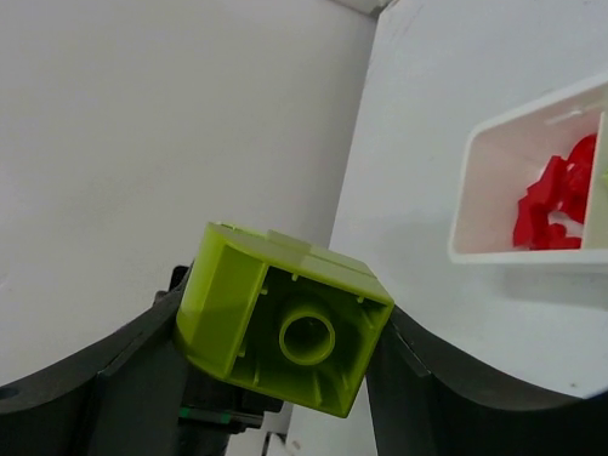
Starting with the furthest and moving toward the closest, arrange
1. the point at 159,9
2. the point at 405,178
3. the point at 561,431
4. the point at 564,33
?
the point at 159,9
the point at 405,178
the point at 564,33
the point at 561,431

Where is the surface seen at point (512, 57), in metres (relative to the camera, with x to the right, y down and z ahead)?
(0.180, -0.147, 0.418)

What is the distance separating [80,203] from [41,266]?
104 mm

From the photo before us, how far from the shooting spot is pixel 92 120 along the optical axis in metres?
0.70

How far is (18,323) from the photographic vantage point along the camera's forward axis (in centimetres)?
65.3

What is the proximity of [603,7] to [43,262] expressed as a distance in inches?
27.47

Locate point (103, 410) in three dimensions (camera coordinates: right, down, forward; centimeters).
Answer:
(-3.3, 3.0, 7.7)

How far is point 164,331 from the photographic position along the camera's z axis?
113 millimetres

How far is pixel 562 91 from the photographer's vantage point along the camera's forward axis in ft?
0.87

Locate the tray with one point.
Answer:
(510, 252)

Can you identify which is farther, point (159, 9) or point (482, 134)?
point (159, 9)

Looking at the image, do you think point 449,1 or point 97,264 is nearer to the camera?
point 449,1

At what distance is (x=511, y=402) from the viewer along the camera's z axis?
0.06 metres

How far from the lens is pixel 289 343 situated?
11.6cm

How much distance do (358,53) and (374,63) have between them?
0.12 m

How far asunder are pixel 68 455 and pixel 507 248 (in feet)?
1.05

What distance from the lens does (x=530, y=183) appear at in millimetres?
341

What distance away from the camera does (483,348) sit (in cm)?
36.0
